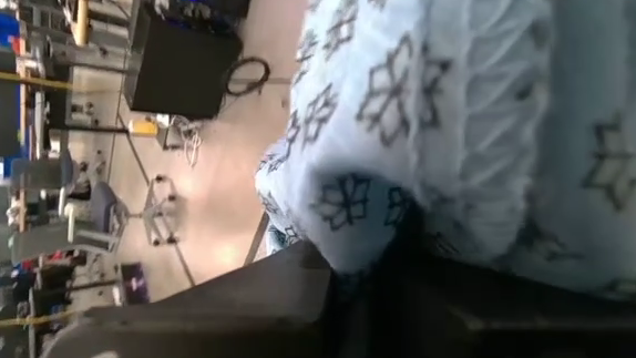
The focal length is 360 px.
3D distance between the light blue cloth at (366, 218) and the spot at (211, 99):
8.2 feet
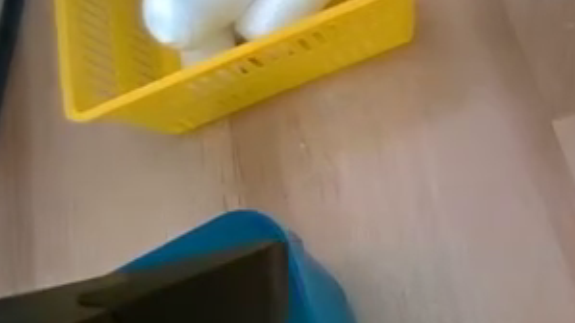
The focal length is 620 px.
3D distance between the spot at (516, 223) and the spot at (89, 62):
0.6 feet
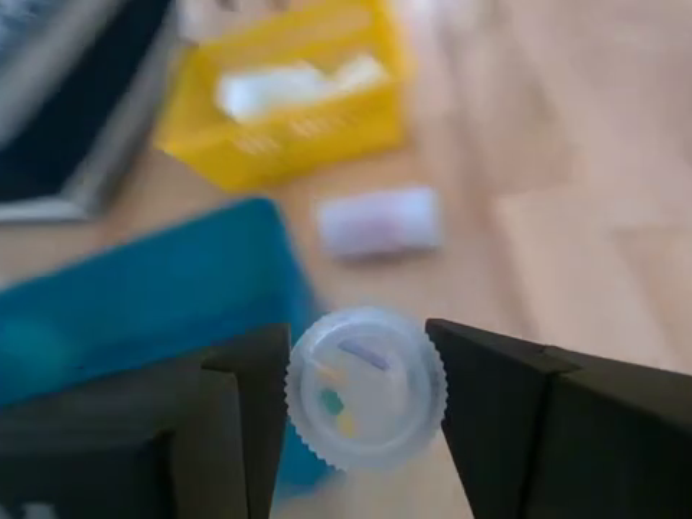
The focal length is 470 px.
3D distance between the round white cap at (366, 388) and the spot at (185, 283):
0.6 feet
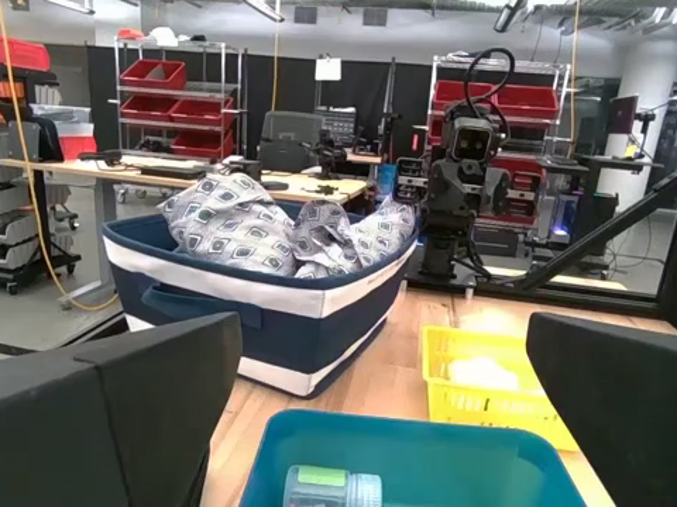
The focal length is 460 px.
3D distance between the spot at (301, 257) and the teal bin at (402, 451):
0.7 feet
